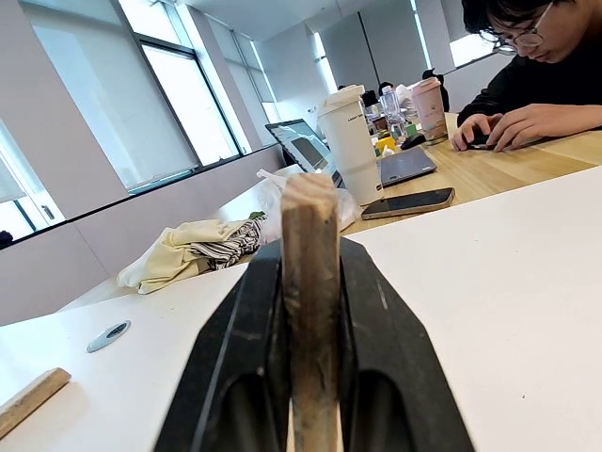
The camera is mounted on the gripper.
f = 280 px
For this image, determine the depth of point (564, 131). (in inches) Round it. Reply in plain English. Maybe 19 in.
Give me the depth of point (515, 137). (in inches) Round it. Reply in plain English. It's 21 in away.
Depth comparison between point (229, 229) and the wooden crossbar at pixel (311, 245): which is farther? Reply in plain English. Point (229, 229) sits farther back.
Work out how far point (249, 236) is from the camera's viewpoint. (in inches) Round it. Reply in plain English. It's 23 in away.
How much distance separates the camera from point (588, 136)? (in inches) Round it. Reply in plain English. Maybe 18 in.
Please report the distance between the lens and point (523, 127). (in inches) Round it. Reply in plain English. Depth: 20 in.
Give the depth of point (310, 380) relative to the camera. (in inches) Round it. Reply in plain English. That's 3 in.
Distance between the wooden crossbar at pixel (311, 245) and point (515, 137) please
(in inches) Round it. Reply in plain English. Estimated: 24 in.
